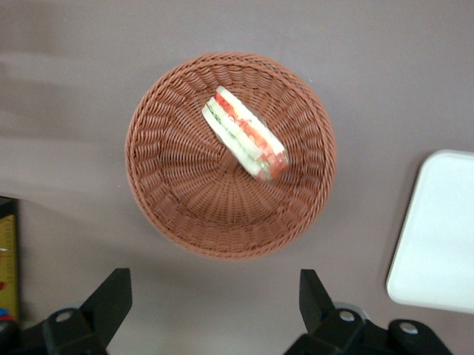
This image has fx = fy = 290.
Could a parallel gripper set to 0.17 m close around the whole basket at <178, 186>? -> no
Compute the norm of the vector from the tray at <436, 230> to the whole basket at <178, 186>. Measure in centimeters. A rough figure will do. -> 42 cm
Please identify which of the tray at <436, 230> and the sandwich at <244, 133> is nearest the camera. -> the sandwich
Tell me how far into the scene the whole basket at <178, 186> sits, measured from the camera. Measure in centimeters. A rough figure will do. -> 45 cm
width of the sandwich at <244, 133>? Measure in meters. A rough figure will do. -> 0.05 m
